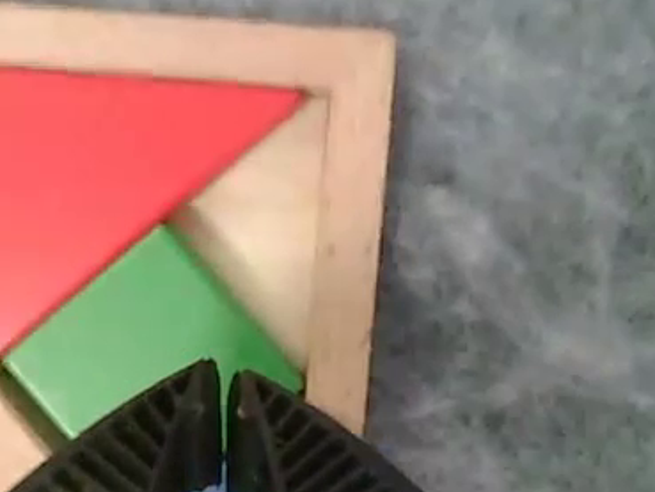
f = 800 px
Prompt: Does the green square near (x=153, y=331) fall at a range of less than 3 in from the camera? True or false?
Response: false

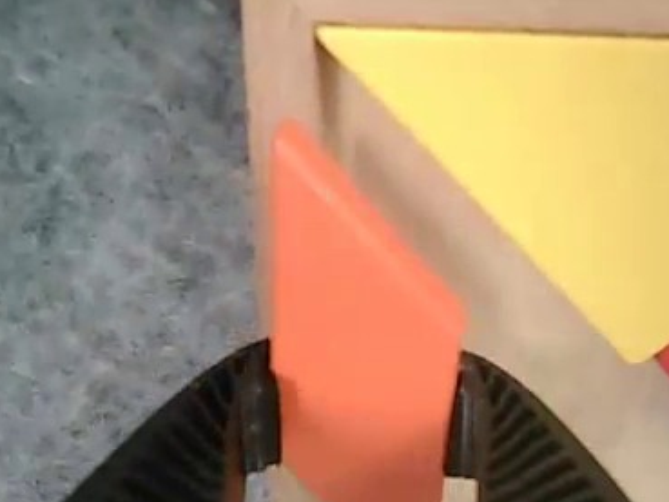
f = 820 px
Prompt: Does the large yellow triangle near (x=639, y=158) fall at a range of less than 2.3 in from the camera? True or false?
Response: false

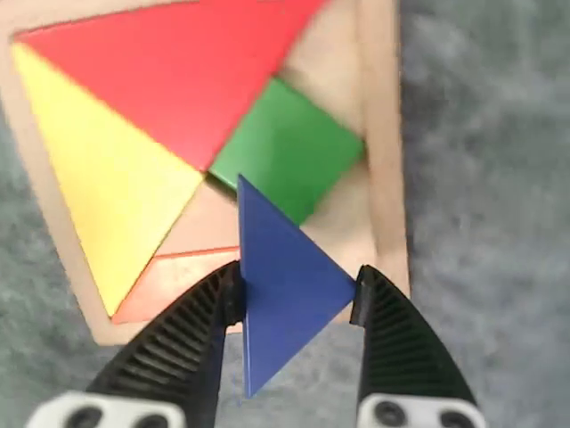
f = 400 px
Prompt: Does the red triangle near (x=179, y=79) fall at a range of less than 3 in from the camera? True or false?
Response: false

